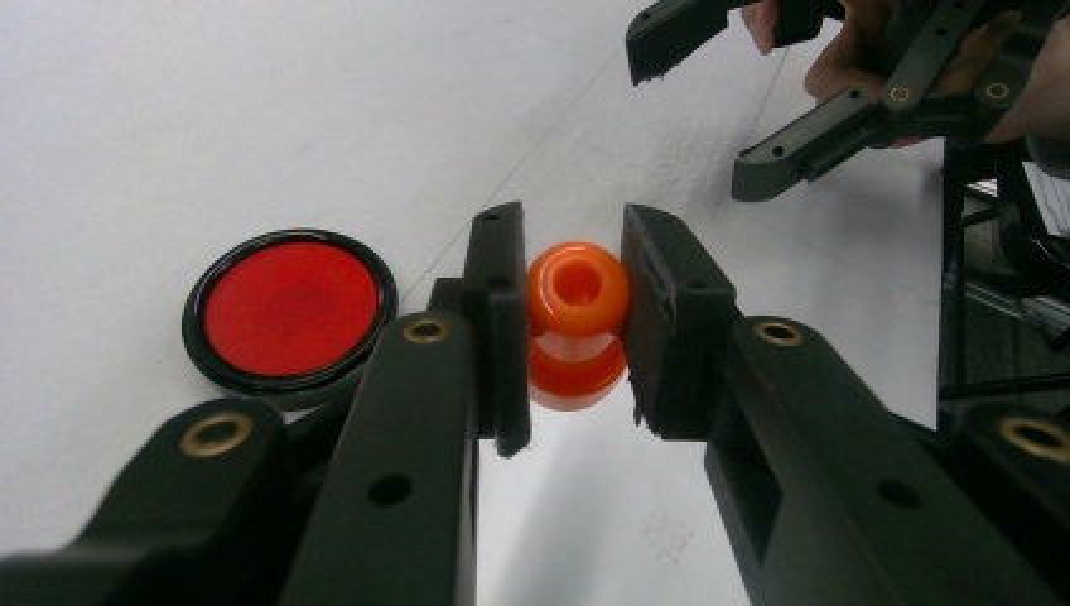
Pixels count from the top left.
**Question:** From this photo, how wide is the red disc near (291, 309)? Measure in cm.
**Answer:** 5.3cm

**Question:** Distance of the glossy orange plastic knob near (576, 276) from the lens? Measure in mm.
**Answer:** 105mm

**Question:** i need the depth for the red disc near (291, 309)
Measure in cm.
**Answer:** 18.4cm

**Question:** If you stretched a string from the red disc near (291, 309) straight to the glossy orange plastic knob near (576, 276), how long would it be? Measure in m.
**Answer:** 0.120m

